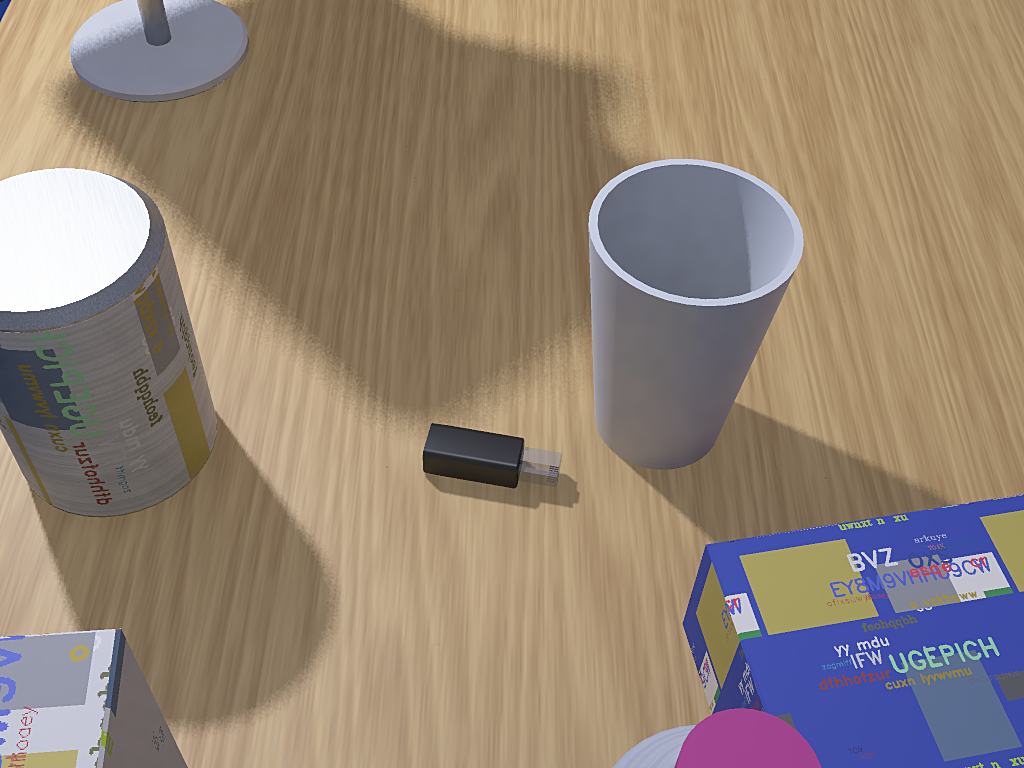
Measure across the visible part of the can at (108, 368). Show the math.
True size ≈ 12.4 cm
Edge pixels: (108, 174), (108, 516)
Apparent size = 516 − 174 = 342 px
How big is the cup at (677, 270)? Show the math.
True size ≈ 11.5 cm
Edge pixels: (601, 436), (726, 166)
Apparent size = √((726 − 601)² + (436 − 166)²) = 298 px
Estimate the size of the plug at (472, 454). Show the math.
True size ≈ 5.2 cm
Edge pixels: (424, 446), (559, 470)
Apparent size = √((559 − 424)² + (470 − 446)²) = 137 px
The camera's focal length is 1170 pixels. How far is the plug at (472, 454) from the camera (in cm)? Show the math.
Distance = focal length × true size / apparent size = 1170 × 5.2 / 137 = 44.4 cm
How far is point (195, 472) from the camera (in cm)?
44.0
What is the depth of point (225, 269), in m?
0.517
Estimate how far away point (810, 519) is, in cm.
44.2
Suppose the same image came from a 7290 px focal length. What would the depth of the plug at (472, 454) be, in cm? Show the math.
Distance = focal length × true size / apparent size = 7290 × 5.2 / 137 = 276.7 cm
